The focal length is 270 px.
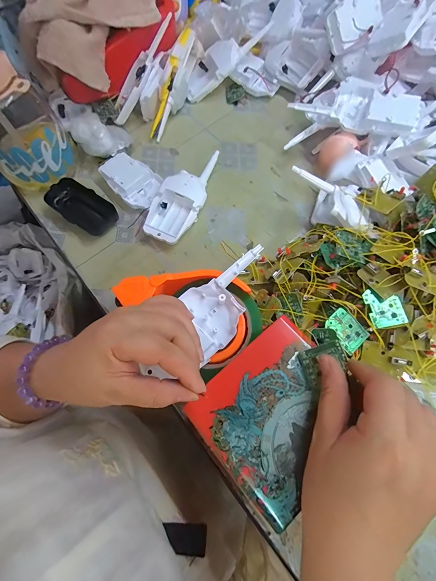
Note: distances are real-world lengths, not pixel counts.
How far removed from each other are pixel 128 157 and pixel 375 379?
0.426 metres

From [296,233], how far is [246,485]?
0.298 m

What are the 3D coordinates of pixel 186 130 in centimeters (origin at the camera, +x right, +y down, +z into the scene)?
(-5.4, -26.8, 46.1)

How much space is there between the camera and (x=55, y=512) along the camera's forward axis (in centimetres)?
19.9

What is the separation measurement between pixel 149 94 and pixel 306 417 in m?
0.491

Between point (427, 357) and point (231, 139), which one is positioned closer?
point (427, 357)

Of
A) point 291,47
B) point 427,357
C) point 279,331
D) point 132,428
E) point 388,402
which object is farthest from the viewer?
point 291,47

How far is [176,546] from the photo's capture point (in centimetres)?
27.0

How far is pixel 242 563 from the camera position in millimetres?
315

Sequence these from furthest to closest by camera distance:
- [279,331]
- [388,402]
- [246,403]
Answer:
[279,331] → [246,403] → [388,402]

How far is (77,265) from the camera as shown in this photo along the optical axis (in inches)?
14.96

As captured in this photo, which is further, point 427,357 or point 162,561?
point 427,357

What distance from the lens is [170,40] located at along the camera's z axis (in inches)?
16.50

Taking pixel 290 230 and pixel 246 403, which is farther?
pixel 290 230

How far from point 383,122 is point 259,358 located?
34.1 cm

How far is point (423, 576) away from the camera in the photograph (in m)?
0.243

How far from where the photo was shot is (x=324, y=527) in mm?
157

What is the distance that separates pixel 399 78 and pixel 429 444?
1.605ft

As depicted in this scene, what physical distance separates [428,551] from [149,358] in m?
0.313

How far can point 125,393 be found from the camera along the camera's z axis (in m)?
0.185

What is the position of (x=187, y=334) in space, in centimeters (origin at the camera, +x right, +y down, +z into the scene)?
(-2.3, 3.3, 20.5)

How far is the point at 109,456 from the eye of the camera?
0.887 feet

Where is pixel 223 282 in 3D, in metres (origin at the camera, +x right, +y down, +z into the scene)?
(0.006, -0.008, 0.276)
